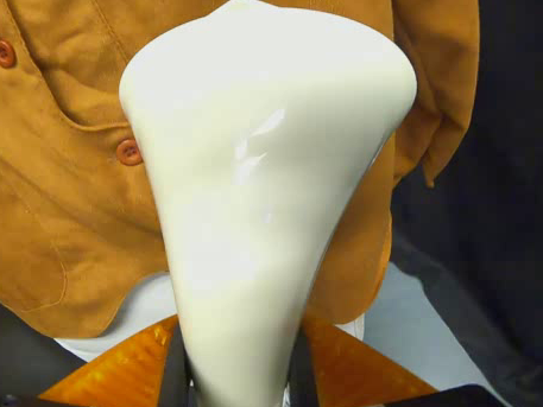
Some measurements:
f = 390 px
I want to know how far pixel [455, 246] is from the camera. (in centimeters) -> 79.7 cm
I'd like to know how much farther pixel [170, 24] is than pixel [218, 341] from where the camera is. (in centimeters) -> 2.3 cm
Camera distance of pixel [69, 46], in centimeters? -> 13.8 cm
Which is further into the scene, pixel [283, 332] or pixel [522, 170]? -> pixel [522, 170]
